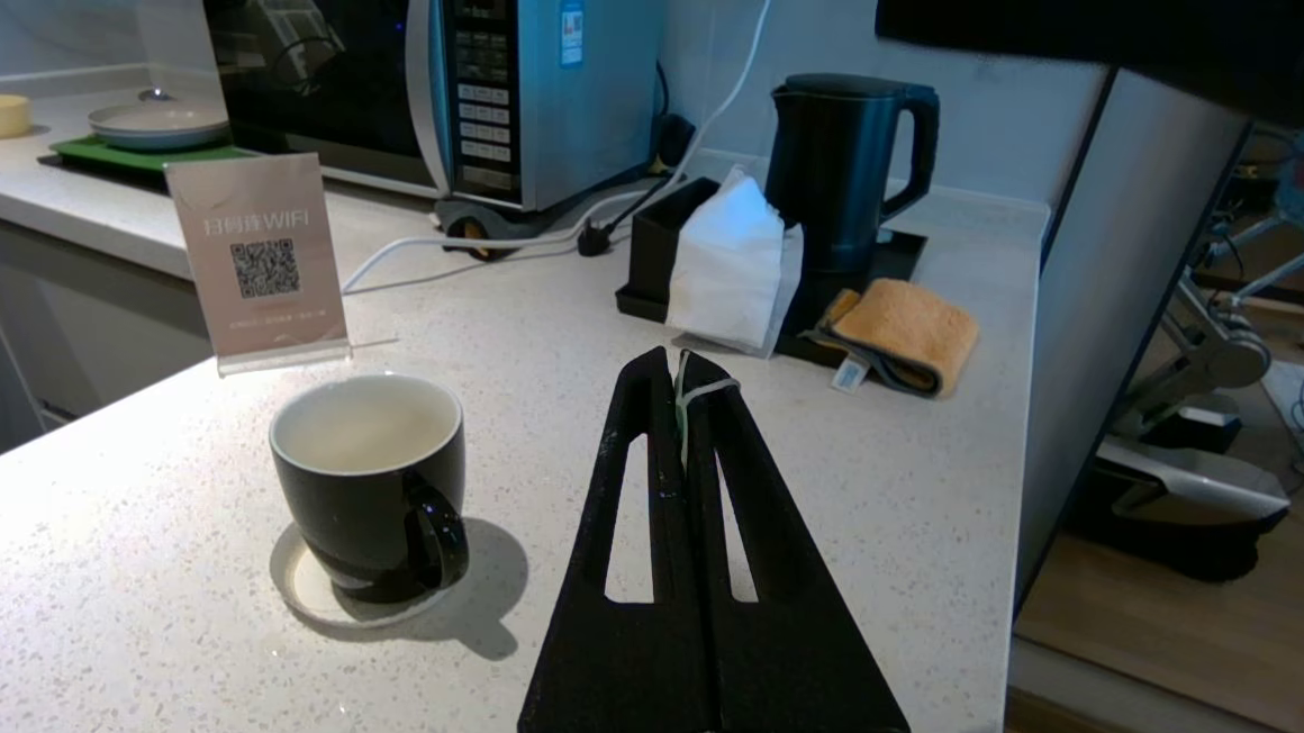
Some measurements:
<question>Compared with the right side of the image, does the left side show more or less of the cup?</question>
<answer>more</answer>
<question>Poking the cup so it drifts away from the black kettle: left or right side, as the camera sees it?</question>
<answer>right</answer>
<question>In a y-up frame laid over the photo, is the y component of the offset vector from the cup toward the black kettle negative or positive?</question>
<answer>positive</answer>
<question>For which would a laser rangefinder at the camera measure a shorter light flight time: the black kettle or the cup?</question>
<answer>the cup</answer>
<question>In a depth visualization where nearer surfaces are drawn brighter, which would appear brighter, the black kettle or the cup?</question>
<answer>the cup</answer>
